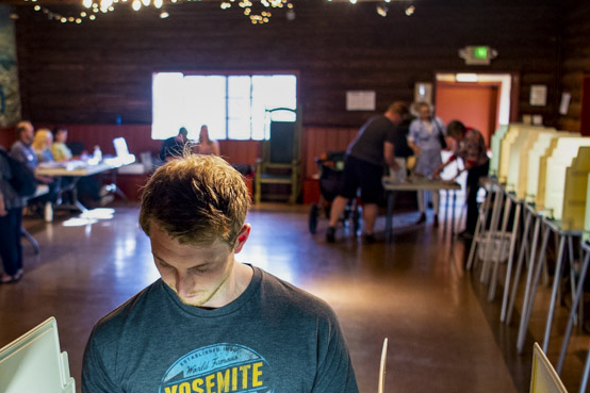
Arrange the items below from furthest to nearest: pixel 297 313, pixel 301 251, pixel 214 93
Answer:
pixel 214 93, pixel 301 251, pixel 297 313

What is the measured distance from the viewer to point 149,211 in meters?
1.66

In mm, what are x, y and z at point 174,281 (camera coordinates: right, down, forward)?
(-242, 170, 1682)

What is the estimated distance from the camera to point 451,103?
18.2m

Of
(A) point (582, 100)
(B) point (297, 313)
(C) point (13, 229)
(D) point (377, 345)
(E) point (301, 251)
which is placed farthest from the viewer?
(A) point (582, 100)

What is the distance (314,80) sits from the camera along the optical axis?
14.2 meters

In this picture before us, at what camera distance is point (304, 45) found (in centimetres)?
1415

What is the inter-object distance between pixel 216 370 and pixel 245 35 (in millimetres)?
12935

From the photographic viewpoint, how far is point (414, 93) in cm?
1407

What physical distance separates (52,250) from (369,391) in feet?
16.7

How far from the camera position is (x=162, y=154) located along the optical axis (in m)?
2.56

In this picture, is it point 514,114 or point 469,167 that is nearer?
point 469,167

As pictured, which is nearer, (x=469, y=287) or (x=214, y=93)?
(x=469, y=287)

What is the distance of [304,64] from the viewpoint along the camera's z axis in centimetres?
1422

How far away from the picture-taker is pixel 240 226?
1.73 meters

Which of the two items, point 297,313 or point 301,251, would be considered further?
point 301,251

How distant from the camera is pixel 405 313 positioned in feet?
22.4

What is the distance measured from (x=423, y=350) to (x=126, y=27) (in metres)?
10.2

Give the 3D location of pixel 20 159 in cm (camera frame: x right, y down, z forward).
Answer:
(-266, -37, 813)

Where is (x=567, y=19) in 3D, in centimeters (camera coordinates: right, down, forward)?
(411, -266, 1345)

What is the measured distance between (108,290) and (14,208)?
46.5 inches

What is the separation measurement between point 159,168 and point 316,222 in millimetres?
8887

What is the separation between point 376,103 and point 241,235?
12582 millimetres
